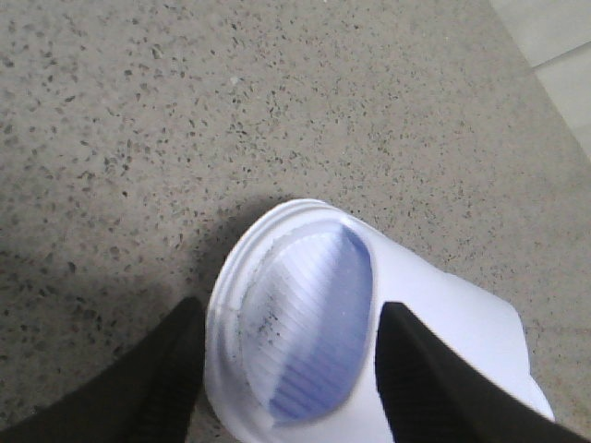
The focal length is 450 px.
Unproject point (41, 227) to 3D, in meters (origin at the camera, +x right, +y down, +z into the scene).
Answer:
(-0.073, 0.007, 0.132)

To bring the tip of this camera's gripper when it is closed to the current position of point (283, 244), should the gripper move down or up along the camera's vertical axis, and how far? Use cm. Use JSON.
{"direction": "up", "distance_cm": 1.9}

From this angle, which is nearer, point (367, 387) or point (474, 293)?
point (367, 387)

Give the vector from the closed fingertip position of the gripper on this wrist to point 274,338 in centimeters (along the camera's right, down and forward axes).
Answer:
(-0.7, 1.2, 3.7)

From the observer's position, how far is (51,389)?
125mm

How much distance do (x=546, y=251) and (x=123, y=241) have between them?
341mm

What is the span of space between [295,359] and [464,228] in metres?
0.177

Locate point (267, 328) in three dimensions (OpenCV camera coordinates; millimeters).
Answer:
(-10, 41, 151)

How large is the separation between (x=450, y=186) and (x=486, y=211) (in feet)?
0.144

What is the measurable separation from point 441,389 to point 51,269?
10.9cm

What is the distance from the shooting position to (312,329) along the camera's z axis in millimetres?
165

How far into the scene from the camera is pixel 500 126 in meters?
0.360

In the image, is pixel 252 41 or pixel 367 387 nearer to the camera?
pixel 367 387

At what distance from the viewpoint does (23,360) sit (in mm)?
122

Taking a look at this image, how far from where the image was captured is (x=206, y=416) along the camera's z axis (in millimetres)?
154

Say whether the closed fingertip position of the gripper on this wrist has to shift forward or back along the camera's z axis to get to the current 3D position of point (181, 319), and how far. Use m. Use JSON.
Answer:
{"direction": "back", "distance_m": 0.020}

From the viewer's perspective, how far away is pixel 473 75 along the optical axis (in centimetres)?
34.5

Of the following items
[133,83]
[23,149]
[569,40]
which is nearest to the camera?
[23,149]

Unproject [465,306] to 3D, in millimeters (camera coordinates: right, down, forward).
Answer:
(68, 42, 184)

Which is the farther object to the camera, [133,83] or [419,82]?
[419,82]

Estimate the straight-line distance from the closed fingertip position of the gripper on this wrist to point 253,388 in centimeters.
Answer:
3.5

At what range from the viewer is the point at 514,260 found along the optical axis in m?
0.328

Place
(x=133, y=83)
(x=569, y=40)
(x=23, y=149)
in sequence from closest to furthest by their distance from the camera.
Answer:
1. (x=23, y=149)
2. (x=133, y=83)
3. (x=569, y=40)

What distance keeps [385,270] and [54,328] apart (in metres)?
0.109

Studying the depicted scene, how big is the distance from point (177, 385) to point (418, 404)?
1.82 inches

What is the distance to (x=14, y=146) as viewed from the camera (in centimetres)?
13.1

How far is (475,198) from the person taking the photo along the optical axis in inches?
12.13
